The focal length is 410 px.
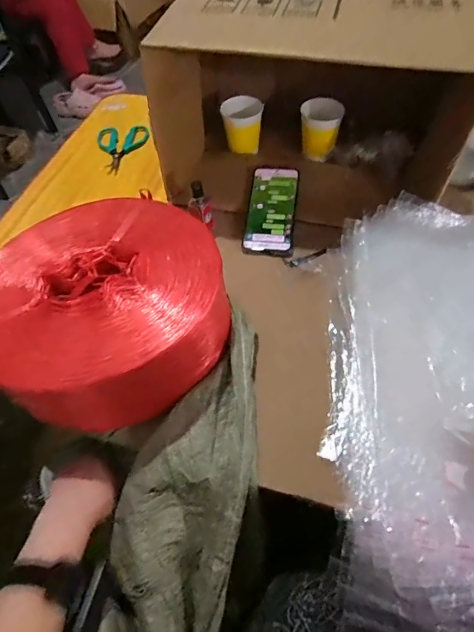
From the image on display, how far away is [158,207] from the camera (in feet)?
1.684

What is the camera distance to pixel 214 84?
2.480 feet

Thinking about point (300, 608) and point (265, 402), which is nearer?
point (300, 608)

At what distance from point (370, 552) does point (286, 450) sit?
0.782 feet

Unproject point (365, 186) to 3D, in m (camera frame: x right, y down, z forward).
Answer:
(0.218, -0.220, 0.687)

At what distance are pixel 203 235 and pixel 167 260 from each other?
0.051m

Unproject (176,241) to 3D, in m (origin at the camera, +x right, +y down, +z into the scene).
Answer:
(-0.069, -0.085, 0.465)

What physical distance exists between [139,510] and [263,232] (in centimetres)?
42.0

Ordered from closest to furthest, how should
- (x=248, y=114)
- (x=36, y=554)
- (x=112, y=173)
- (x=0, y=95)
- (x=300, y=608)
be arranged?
(x=36, y=554)
(x=300, y=608)
(x=248, y=114)
(x=112, y=173)
(x=0, y=95)

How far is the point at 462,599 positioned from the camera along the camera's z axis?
342 millimetres

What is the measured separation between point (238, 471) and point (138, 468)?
0.380 feet

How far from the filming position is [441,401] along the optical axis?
456 mm

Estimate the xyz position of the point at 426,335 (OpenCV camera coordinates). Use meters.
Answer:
(0.230, 0.024, 0.493)

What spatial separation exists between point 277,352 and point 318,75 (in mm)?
459

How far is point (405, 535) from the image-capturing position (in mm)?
367

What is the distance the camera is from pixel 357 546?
0.383 metres

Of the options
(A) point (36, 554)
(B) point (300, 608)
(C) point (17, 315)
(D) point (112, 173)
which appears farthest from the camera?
(D) point (112, 173)

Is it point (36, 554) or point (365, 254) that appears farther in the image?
point (365, 254)

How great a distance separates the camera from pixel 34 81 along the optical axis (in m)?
2.241

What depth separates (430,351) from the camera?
485mm

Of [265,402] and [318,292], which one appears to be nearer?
[318,292]

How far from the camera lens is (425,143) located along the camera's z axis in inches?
22.69

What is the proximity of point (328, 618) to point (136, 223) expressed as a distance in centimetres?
51.1
